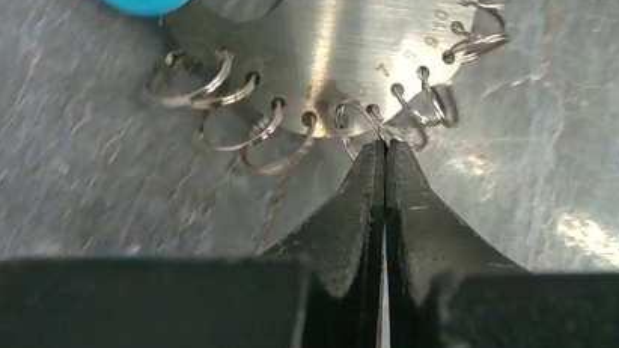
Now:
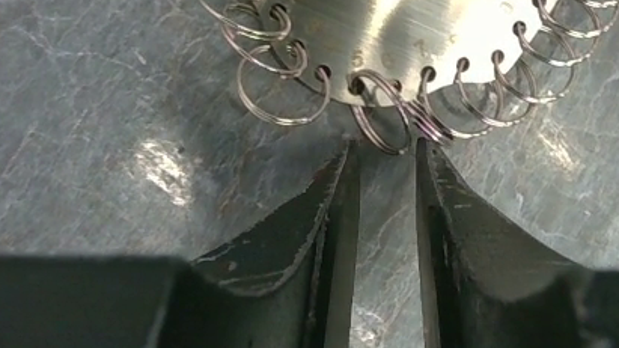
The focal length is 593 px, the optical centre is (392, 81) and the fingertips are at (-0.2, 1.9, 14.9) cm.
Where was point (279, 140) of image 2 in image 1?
[208, 212]
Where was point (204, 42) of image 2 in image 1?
[120, 140]
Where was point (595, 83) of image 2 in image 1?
[473, 100]
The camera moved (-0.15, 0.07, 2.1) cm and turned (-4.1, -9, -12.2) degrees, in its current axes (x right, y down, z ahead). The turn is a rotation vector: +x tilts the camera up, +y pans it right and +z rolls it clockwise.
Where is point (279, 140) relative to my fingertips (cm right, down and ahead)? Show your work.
In image 1: (208, 212)
Lens distortion: small, but the shift is too small to rely on once the turn is undone
Depth by eye ≈ 14.8 cm
Right of the camera = (x - centre x) × depth / focal length = (279 - 392) × 14.8 / 593 = -2.8 cm
Down from the camera = (y - centre y) × depth / focal length = (140 - 81) × 14.8 / 593 = 1.5 cm
From the fingertips = (right, down, depth) - fingertips = (-2.8, 1.5, 14.8) - (-0.2, 1.9, 14.9) = (-2.6, -0.4, -0.1) cm
Between the fingers? maybe
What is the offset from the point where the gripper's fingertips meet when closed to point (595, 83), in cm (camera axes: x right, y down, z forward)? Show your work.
In image 1: (473, 100)
Lens distortion: small
Corrected for the turn = (473, 100) rotated by (4.1, 9, 12.2) degrees = (568, 85)
Parallax in x = 568 - 595 = -27 px
Pixels from centre = 568 - 392 = 176 px
Depth = (focal length × move right - pixels from centre × move ahead) / parallax = (593 × (-0.15) - 176 × 2.1) / (-27) = (-88.95 - 369.6) / (-27) = -458.55 / (-27) = 17.0 cm
Right of the camera = (x - centre x) × depth / focal length = (595 - 392) × 17.0 / 593 = 5.8 cm
Down from the camera = (y - centre y) × depth / focal length = (83 - 81) × 17.0 / 593 = 0.1 cm
From the fingertips = (right, down, depth) - fingertips = (5.8, 0.1, 17.0) - (-0.2, 1.9, 14.9) = (6.0, -1.8, 2.1) cm
Between the fingers? no
